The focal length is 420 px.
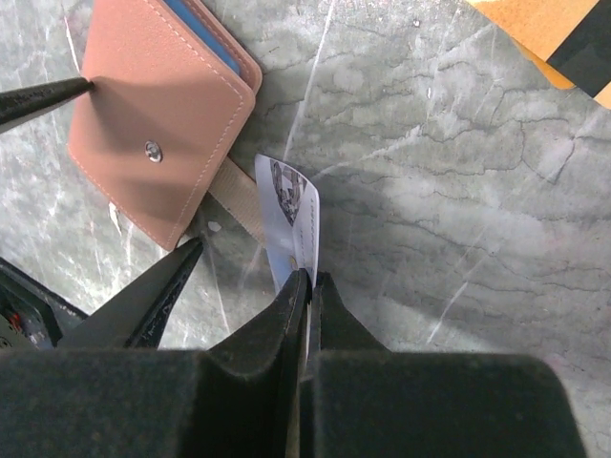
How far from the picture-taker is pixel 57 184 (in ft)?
0.905

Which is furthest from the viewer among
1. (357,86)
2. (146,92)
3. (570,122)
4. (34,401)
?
(146,92)

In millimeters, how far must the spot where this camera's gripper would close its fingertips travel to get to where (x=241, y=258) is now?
53

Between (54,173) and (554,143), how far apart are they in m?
0.281

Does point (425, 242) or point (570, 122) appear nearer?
point (570, 122)

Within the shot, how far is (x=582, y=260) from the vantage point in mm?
104

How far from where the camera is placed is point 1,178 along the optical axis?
33.2 cm

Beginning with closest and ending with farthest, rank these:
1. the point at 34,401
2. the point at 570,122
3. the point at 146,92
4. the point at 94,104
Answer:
the point at 34,401, the point at 570,122, the point at 146,92, the point at 94,104

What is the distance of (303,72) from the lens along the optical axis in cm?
13.3

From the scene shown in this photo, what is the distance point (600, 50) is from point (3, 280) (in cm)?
50.1

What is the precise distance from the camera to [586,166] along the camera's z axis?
0.095m

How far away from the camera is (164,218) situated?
0.187m

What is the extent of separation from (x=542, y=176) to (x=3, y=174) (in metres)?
0.367

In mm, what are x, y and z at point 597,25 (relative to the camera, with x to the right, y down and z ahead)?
(59, -41, 79)

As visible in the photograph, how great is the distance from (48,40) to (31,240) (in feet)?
0.648

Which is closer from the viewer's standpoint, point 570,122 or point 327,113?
point 570,122

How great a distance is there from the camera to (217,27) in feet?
0.463

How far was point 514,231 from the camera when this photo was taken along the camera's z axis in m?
0.112

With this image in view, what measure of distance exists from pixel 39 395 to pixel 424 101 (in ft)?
0.353

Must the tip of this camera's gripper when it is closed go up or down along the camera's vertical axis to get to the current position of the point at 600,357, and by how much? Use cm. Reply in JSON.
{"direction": "down", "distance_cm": 1.8}

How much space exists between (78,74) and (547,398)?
0.781 ft

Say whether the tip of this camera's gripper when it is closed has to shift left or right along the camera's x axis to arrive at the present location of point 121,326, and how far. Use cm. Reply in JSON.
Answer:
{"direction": "left", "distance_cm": 7.2}

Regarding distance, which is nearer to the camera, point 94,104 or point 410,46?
point 410,46

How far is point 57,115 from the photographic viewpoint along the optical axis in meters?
0.239

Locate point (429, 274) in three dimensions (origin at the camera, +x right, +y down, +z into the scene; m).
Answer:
(0.041, 0.015, 0.135)

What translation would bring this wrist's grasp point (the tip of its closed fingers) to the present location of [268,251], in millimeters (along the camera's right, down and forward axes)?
(-18, -9, 24)

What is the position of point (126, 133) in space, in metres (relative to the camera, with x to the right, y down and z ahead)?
(-0.073, -0.039, 0.173)
